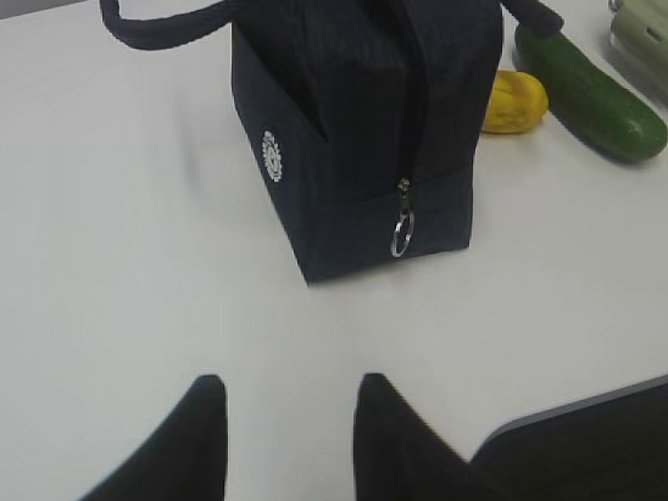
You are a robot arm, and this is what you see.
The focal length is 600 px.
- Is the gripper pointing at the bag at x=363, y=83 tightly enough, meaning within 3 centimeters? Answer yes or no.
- no
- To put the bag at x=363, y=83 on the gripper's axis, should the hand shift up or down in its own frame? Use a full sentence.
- For pointing at the bag at x=363, y=83, the required vertical shift in the gripper's own frame is up.
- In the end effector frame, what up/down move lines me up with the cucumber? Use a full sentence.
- In the eye-in-hand camera, the up/down gap between the gripper's aim and the cucumber is 1.2 centimeters up.
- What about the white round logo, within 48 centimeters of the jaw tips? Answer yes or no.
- yes
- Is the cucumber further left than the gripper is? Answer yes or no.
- no
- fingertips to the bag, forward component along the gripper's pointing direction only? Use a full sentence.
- Along the tool axis, the bag sits beyond the tool tip by 20.6 centimeters.
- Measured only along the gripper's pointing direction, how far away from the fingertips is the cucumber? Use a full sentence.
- Depth-wise, along the approach, the cucumber lies in front of the fingers by 36.1 centimeters.
